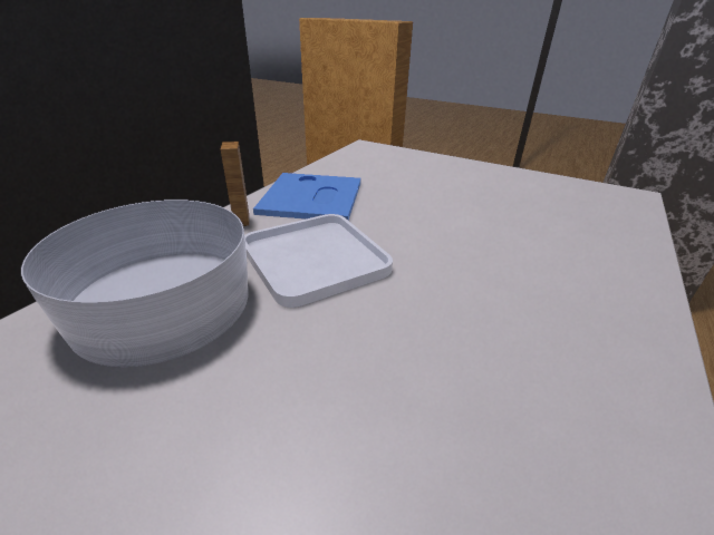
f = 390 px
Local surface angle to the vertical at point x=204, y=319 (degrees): 5 deg
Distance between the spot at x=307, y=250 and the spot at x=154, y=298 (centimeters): 21 centimeters
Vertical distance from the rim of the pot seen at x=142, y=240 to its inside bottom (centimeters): 7 centimeters
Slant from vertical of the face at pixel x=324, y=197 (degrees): 88 deg
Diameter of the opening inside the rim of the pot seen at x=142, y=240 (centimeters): 18 centimeters
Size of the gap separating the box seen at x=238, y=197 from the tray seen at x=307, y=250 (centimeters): 4 centimeters
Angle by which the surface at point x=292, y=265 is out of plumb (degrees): 90 deg
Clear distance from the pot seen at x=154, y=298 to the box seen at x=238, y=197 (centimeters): 8 centimeters
